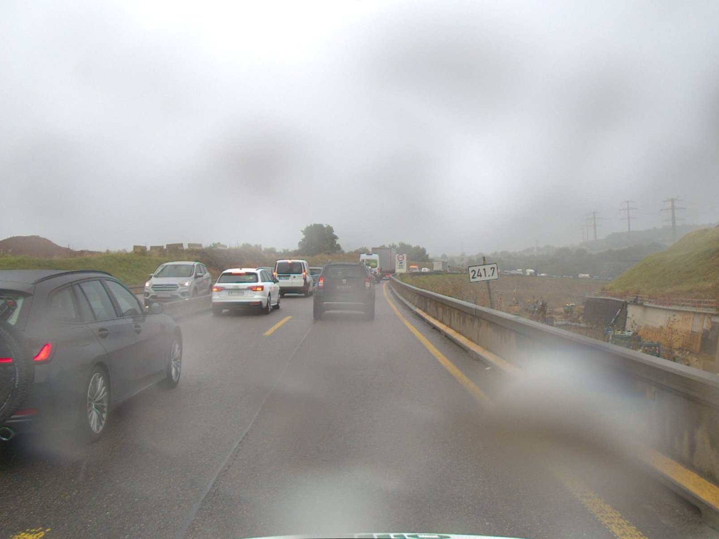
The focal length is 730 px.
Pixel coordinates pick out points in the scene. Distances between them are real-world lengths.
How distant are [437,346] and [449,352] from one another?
9.8 inches

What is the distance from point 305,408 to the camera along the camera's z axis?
7861 millimetres

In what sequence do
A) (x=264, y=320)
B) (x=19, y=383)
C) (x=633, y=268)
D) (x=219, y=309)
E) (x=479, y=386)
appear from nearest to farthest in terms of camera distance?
(x=19, y=383) → (x=479, y=386) → (x=633, y=268) → (x=264, y=320) → (x=219, y=309)

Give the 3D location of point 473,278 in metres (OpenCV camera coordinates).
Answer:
(2.24, 0.17, 14.25)

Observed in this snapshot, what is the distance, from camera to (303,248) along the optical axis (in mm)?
20392

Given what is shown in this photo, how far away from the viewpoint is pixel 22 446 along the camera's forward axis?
16.3 ft

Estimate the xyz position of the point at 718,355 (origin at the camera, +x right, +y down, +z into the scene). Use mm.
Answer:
(37863, 8648, 76722)

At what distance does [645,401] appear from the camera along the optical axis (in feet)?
17.4

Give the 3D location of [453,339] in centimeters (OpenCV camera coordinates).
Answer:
(185, 132, 1430)

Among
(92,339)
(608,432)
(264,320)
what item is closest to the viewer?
(92,339)

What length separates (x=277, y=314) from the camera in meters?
22.8

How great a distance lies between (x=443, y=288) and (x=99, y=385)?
29.5ft

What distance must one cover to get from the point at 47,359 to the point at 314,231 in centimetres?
1524

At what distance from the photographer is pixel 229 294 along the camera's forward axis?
21.9 metres

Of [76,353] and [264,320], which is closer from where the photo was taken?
[76,353]

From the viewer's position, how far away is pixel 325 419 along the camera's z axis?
23.8ft

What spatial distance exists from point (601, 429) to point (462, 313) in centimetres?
767

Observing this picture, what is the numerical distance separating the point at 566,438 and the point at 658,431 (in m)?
0.83

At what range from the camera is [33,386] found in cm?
484

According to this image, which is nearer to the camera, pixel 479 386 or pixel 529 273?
pixel 479 386

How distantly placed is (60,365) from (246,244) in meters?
16.7

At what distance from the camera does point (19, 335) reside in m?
4.82
